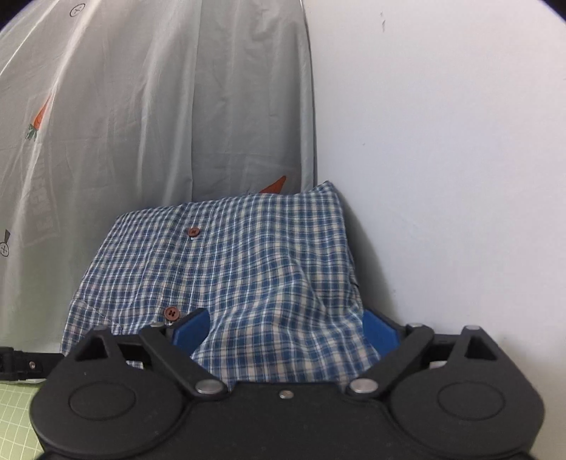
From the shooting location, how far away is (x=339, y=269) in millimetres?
213

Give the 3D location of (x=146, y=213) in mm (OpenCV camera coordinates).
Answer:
(-162, -40, 268)

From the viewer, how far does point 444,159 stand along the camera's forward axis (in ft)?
0.487

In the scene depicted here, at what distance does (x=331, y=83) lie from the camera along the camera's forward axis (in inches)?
9.93

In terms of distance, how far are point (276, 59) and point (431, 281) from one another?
29.0 centimetres

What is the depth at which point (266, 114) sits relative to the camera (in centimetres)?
28.7

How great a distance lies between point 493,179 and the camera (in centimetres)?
11.5

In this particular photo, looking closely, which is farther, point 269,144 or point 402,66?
point 269,144

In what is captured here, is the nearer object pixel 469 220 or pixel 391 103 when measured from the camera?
pixel 469 220

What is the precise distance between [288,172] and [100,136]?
242 mm

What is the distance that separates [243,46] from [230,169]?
6.10 inches

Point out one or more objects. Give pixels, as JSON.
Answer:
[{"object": "plaid shirt", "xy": [230, 283]}]

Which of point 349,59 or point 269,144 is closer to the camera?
point 349,59

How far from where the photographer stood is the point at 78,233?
24.8 centimetres

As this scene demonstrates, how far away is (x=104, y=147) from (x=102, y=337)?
0.259 meters

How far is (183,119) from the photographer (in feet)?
0.828

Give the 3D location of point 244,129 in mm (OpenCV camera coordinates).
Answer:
(-52, -139, 286)

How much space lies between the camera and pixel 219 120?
0.887 ft
